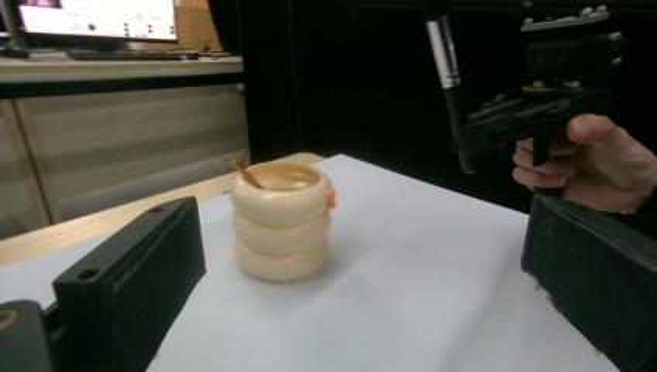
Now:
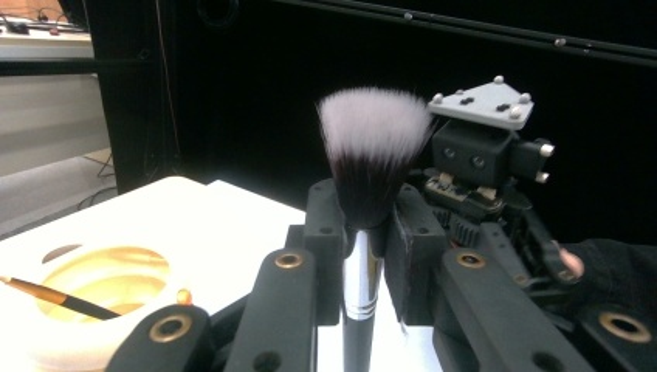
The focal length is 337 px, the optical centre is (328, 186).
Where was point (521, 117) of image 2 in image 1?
moved
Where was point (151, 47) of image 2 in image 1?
[284, 60]
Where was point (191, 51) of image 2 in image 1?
[315, 62]
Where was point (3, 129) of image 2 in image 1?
[179, 131]
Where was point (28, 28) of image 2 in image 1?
[198, 56]
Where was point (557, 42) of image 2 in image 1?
out of view
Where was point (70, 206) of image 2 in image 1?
hidden
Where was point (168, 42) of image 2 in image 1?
[297, 55]
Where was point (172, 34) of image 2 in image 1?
[301, 49]
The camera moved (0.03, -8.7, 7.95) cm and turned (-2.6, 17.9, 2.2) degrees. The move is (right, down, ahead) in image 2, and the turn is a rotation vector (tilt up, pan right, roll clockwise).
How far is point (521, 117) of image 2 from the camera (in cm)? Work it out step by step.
In image 1: it moved, so can't triangulate
Depth by eye ≈ 19.3 cm
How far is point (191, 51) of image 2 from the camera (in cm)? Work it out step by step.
In image 1: (315, 62)
Lens distortion: small
With the camera's turn undone = (315, 62) rotated by (2.6, -17.9, -2.2) degrees = (198, 38)
Disparity in y = 38 - 51 = -13 px
Pixels from centre = 38 - 186 = -148 px
Depth = (focal length × move down - pixels from centre × move ahead) / disparity = (337 × (-8.7) - (-148) × 7.95) / (-13) = (-2931.9 - (-1176.6)) / (-13) = -1755.3 / (-13) = 135.0 cm
